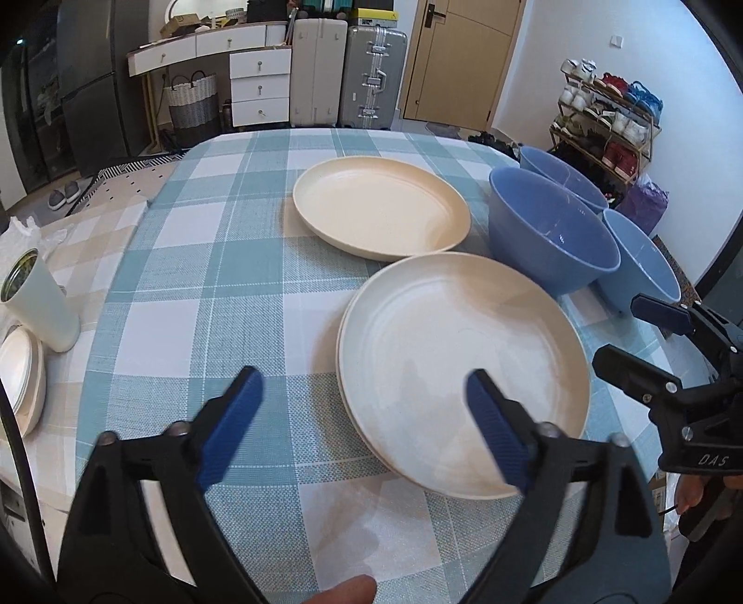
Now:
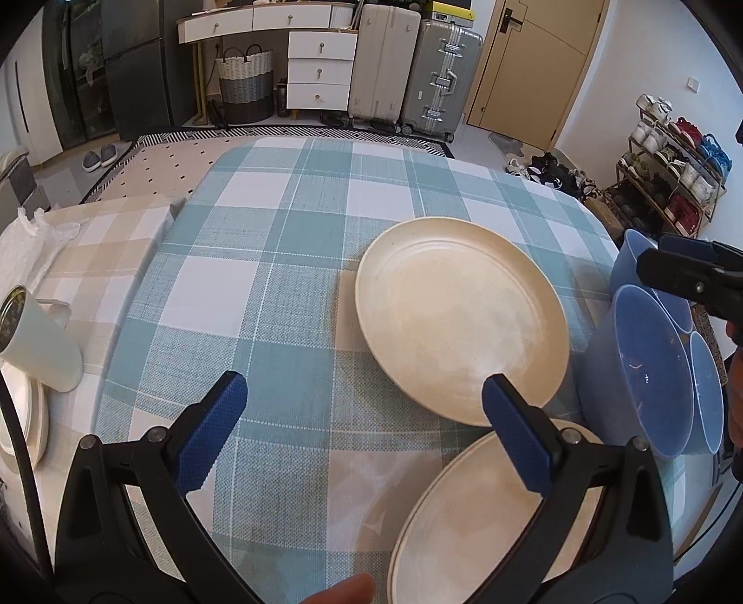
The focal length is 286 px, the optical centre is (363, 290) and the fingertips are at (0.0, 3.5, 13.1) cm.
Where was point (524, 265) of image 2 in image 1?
[434, 182]
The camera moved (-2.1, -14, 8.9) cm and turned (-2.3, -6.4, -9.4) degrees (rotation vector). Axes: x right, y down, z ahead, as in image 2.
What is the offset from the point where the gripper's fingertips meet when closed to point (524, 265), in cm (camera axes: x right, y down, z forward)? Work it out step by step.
Same point in image 1: (434, 182)
Lens distortion: too large to triangulate
Estimated depth: about 30.5 cm
Right of the camera: about 19.4 cm
Down from the camera: about -3.1 cm
Offset = (right, down, depth) - fingertips = (19.4, -3.1, 30.5) - (0.0, 3.5, 13.1) = (19.4, -6.6, 17.4) cm
Between the fingers? no
